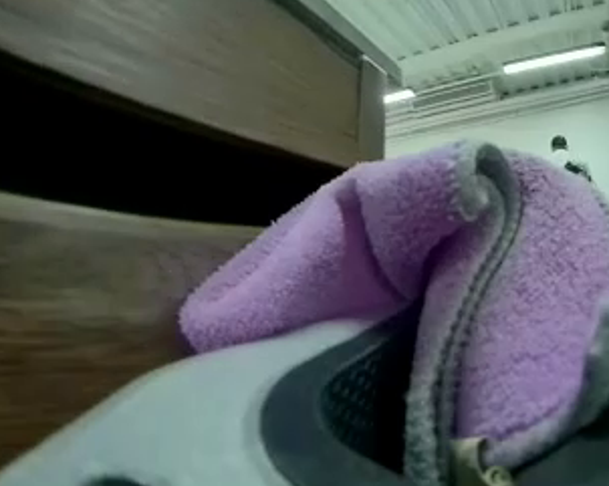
### Which one is closer up, the spot at <501, 109> or the spot at <567, 65>? Answer in a sentence.
The spot at <567, 65> is nearer the lens.

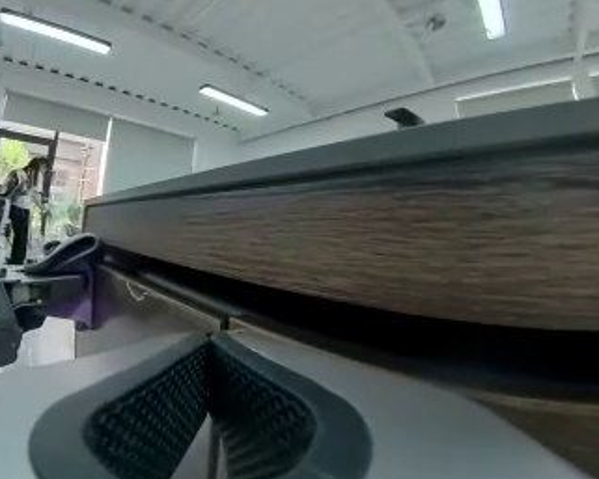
### Which one is closer up, the spot at <142, 110> or the spot at <232, 79>? Answer in a sentence.
The spot at <232, 79> is nearer the lens.

